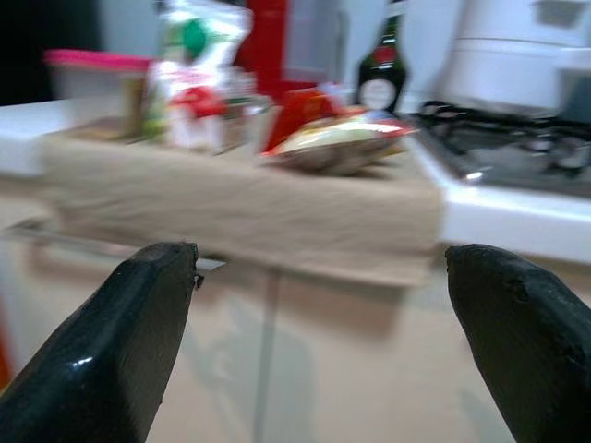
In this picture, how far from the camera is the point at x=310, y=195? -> 297 millimetres or so.
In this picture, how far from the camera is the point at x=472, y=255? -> 90 millimetres or so.
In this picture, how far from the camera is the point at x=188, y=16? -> 309 millimetres or so.
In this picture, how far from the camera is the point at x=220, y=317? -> 383 millimetres or so.
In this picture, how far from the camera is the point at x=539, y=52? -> 512 millimetres or so.
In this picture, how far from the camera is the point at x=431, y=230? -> 294 millimetres or so.
